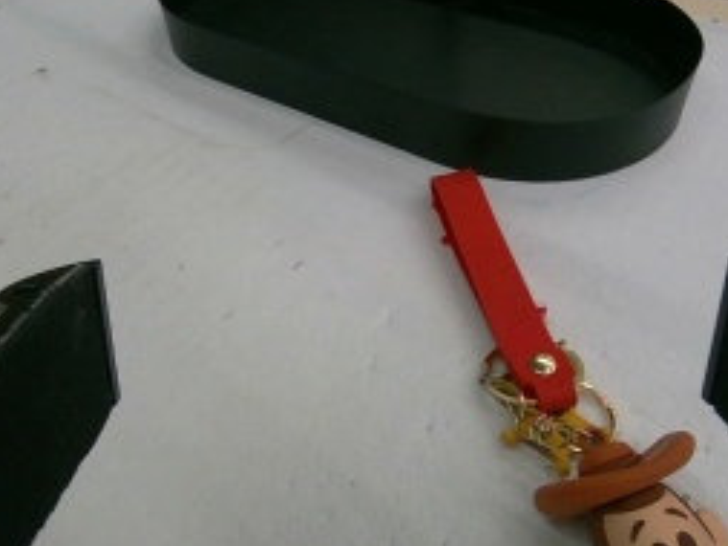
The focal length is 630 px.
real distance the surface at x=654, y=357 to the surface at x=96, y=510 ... 17.1 cm
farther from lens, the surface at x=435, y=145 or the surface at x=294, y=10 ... the surface at x=294, y=10
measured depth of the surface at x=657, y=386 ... 19.3 cm
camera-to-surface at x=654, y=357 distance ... 20.0 cm
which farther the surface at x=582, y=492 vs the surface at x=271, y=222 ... the surface at x=271, y=222
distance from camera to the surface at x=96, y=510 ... 17.0 cm
